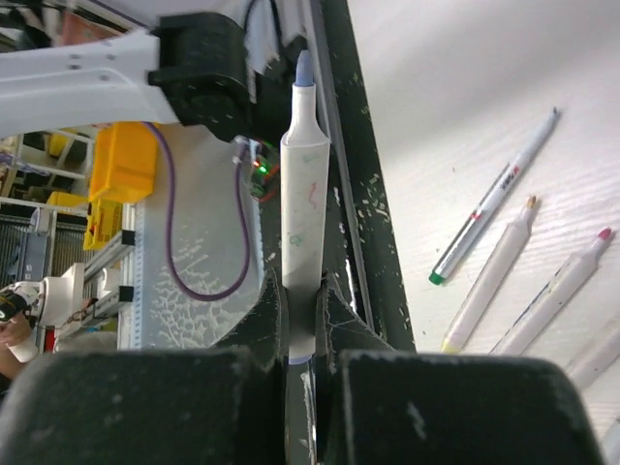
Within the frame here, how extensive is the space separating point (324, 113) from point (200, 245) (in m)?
0.261

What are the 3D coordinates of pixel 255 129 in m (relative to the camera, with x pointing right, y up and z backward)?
(-0.052, 0.098, -0.357)

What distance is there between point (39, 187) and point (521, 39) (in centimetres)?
485.5

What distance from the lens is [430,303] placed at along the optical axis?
0.267 m

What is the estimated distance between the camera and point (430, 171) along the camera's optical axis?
0.928 feet

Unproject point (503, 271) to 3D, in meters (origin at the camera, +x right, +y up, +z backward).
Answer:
(0.120, -0.024, -0.234)

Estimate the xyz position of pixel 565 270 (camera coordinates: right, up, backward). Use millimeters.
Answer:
(142, -21, -209)

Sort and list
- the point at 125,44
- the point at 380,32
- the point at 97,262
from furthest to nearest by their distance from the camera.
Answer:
1. the point at 97,262
2. the point at 380,32
3. the point at 125,44

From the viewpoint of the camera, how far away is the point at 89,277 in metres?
0.853

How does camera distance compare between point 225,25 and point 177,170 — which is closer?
point 225,25

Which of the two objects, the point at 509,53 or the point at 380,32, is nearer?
the point at 509,53

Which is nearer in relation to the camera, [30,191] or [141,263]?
[141,263]

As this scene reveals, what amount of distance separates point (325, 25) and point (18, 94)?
0.296m

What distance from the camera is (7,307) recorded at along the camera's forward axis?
784 millimetres

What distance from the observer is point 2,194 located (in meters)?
3.780

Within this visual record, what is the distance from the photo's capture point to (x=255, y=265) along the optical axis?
0.423 metres

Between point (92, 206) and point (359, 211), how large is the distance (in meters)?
3.424

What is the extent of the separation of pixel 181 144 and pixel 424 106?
452mm

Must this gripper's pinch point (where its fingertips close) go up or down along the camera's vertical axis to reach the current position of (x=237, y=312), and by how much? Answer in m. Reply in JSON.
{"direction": "down", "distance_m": 0.073}

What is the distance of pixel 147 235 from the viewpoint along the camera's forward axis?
0.671 m

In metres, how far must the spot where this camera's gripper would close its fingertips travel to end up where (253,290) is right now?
0.280

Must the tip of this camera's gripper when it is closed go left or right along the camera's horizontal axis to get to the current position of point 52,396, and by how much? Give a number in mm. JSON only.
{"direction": "left", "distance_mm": 20}

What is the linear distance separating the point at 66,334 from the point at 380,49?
0.913m

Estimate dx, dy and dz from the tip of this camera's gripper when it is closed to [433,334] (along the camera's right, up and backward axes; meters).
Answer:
(0.088, -0.054, -0.114)

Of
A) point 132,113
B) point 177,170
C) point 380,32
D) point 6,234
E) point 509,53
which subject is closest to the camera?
point 509,53

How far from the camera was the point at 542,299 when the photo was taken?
0.709ft

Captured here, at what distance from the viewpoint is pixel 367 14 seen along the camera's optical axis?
1.170 feet
